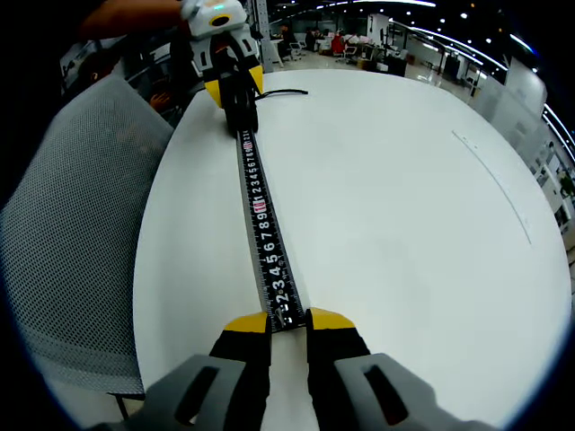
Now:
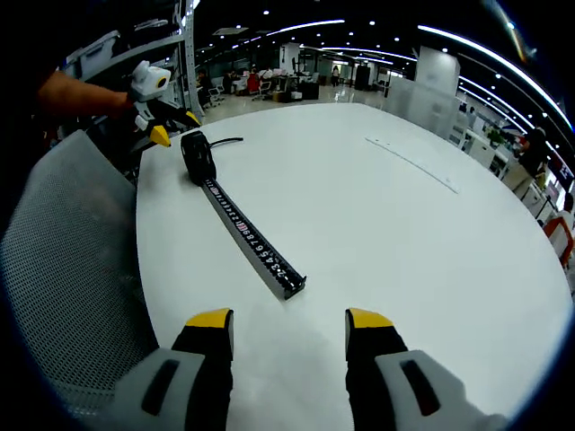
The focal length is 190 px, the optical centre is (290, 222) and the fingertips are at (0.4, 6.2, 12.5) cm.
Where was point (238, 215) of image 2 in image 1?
[262, 186]
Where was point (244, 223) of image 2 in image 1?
[265, 200]
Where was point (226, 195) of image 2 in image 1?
[259, 155]
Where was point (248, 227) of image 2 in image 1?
[267, 209]
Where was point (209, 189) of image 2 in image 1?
[242, 144]
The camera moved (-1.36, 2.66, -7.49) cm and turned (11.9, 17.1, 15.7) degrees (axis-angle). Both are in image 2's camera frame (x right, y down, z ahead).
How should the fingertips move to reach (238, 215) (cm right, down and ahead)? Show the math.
Same point in image 1: (262, 186)
Lens distortion: small
Corrected for the turn = (262, 186) rotated by (-11.9, -17.1, -15.7) degrees = (197, 242)
Parallax in x = 197 − 238 = -41 px
Pixels from centre = 197 − 290 = -93 px
Depth = (focal length × move right − pixels from centre × move ahead) / parallax = (190 × (-1.36) − (-93) × (-7.49)) / (-41) = (-258.4 − 696.57) / (-41) = -954.97 / (-41) = 23.3 cm
Right of the camera ≈ -6.6 cm
Down from the camera ≈ -0.9 cm
Offset = (right, down, depth) − fingertips = (-6.6, -0.9, 23.3) − (0.4, 6.2, 12.5) = (-7.0, -7.1, 10.8) cm
Between the fingers? no
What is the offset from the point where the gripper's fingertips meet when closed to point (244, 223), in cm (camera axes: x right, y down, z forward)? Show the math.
Same point in image 1: (265, 200)
Lens distortion: small
Corrected for the turn = (265, 200) rotated by (-11.9, -17.1, -15.7) degrees = (203, 256)
Parallax in x = 203 − 244 = -41 px
Pixels from centre = 203 − 290 = -87 px
Depth = (focal length × move right − pixels from centre × move ahead) / parallax = (190 × (-1.36) − (-87) × (-7.49)) / (-41) = (-258.4 − 651.63) / (-41) = -910.03 / (-41) = 22.2 cm
Right of the camera = (x − centre x) × depth / focal length = (244 − 290) × 22.2 / 190 = -5.4 cm
Down from the camera = (y − centre y) × depth / focal length = (223 − 222) × 22.2 / 190 = 0.1 cm
Offset = (right, down, depth) − fingertips = (-5.4, 0.1, 22.2) − (0.4, 6.2, 12.5) = (-5.8, -6.1, 9.7) cm
Between the fingers? no
